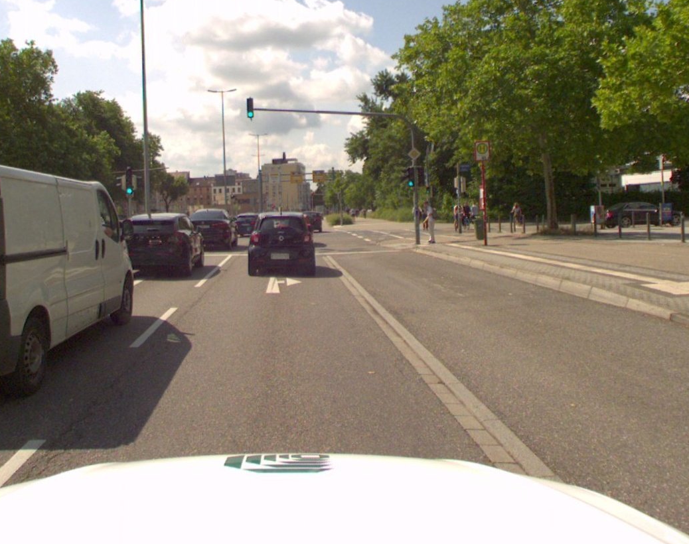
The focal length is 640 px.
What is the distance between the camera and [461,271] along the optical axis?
14.5 meters

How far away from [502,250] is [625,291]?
7960mm

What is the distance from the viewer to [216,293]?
11690mm

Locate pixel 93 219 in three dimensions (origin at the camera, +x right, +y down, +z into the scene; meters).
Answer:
(-2.90, -0.59, 7.04)

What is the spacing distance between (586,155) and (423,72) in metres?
8.18

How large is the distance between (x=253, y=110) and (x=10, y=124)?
27144 millimetres

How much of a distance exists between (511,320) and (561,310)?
1073mm

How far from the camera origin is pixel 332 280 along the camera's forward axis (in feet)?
46.0

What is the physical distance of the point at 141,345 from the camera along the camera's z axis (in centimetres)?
704

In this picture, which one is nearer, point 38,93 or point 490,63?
point 490,63

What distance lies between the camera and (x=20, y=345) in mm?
5048

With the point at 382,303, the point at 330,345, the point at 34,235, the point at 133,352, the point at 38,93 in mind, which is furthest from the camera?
the point at 38,93

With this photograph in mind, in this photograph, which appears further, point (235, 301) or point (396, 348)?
point (235, 301)

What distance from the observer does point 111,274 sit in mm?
7732

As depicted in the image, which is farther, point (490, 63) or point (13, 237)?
point (490, 63)

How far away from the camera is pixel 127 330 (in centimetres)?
792

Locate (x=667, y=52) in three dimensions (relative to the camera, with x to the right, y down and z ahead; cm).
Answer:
(657, -453, 1389)

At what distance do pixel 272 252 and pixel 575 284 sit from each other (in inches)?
263

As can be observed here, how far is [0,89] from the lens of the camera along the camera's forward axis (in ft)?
151

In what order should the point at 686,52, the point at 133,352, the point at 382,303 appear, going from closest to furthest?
the point at 133,352 → the point at 382,303 → the point at 686,52

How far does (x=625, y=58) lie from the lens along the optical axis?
13537 millimetres

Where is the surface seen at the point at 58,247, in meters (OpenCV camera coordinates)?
(-2.80, -0.23, 5.94)

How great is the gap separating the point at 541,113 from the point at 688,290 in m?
15.5
